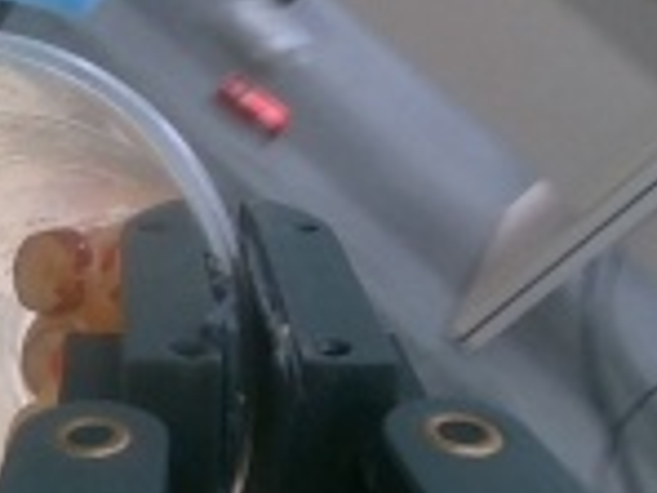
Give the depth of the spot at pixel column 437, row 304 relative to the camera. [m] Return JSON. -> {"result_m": 1.75}
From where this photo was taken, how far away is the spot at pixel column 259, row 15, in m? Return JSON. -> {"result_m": 2.04}
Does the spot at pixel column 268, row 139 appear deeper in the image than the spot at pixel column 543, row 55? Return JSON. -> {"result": true}
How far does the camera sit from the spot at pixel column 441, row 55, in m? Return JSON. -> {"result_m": 1.52}
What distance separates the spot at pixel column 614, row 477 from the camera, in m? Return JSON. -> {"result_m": 1.74}
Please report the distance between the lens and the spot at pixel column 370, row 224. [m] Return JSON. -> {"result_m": 1.79}
